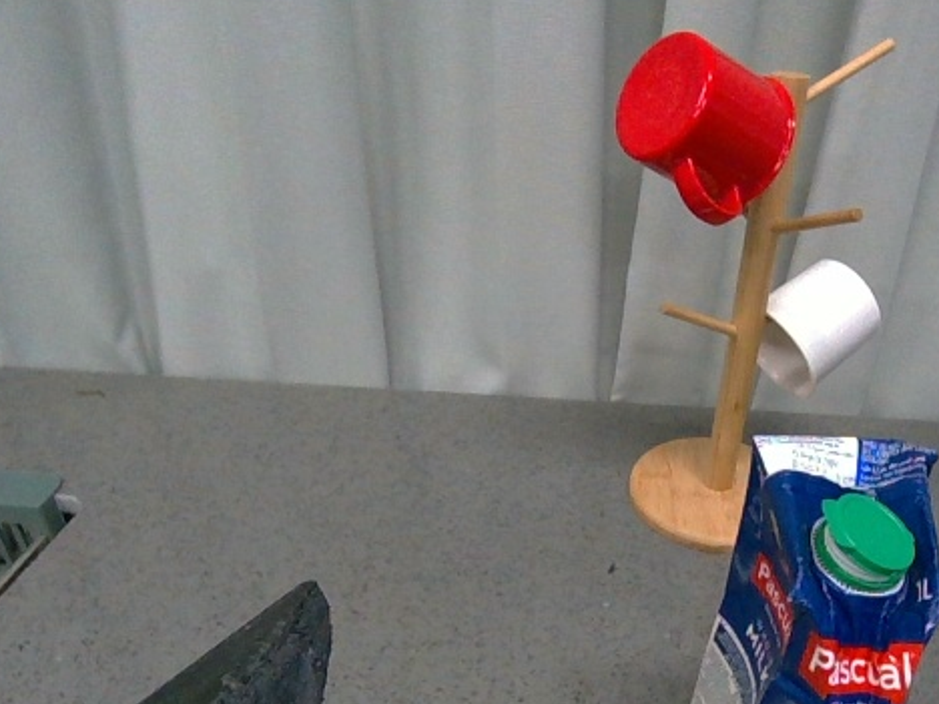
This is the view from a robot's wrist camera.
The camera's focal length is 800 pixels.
Input: What side-to-side motion aligns the claw with the cup seen at (707, 123)? I need it in centimetres. Roughly is fine. Reply in plain English.
Output: For the fingers to line up with the cup seen at (707, 123), the hand should shift 5 cm right.
Input: How much more forward travel do the fingers need to be level with the cup seen at (707, 123)? I need it in centimetres. Roughly is fine. Reply in plain English.
Output: Projected onto the approach axis, the distance from the fingertips to the cup seen at (707, 123) comes to 34 cm.
Input: Seen from my wrist camera, is the cup seen at (707, 123) above or below my line, and how far? I need it in centimetres. Roughly is fine. Reply in plain English.
Output: The up/down move of the end effector in its own frame that lines it up with the cup seen at (707, 123) is 2 cm up.
